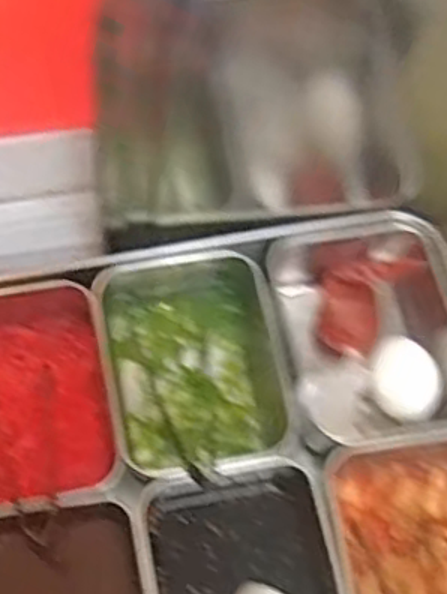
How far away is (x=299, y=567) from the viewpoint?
0.51 meters

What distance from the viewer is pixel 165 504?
51.6 cm

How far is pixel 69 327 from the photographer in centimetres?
55.5

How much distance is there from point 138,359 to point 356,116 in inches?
9.34

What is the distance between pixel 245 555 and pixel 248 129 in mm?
291

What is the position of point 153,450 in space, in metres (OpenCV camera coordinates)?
(-0.045, 0.099, 0.537)

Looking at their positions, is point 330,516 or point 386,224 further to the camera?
point 386,224

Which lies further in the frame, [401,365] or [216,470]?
[401,365]

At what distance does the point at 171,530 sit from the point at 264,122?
0.29 m

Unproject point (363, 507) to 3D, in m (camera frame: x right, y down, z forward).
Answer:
(0.088, 0.133, 0.536)

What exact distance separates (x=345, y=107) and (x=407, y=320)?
0.16 m

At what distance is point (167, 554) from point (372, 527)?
13.0 centimetres

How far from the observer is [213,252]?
542mm

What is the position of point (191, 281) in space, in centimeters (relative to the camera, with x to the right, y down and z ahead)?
(-2.2, -1.0, 57.4)

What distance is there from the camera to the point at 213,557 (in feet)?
1.68

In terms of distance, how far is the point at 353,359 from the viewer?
1.840 feet

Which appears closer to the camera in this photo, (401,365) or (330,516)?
(330,516)

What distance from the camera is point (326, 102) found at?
0.63 metres

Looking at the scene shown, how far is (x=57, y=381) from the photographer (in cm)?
54.4

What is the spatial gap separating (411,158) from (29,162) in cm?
24.4

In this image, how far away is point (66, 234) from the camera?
55.5cm
